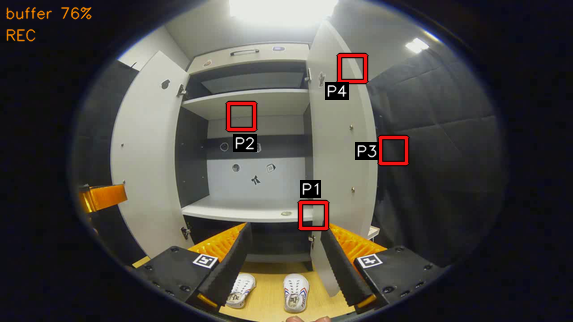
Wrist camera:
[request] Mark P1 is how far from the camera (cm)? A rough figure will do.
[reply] 39 cm
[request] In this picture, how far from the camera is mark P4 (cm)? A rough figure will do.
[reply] 13 cm
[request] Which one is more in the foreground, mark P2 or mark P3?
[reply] mark P2
